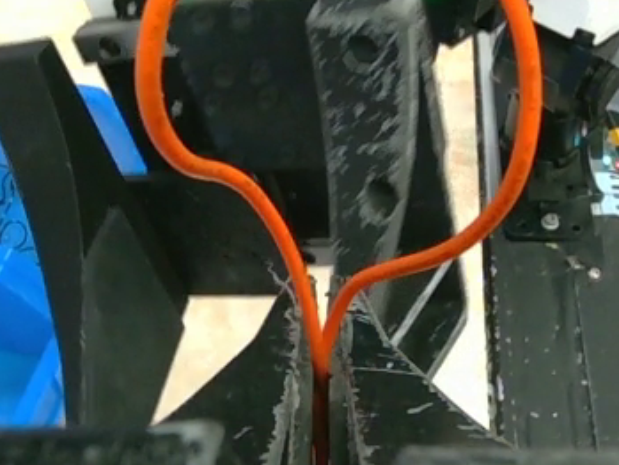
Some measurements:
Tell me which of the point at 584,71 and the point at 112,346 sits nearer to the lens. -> The point at 112,346
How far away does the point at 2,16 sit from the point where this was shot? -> Approximately 77 centimetres
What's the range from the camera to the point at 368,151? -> Approximately 17 centimetres
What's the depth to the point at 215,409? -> Approximately 9 centimetres
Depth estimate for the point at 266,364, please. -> Approximately 10 centimetres
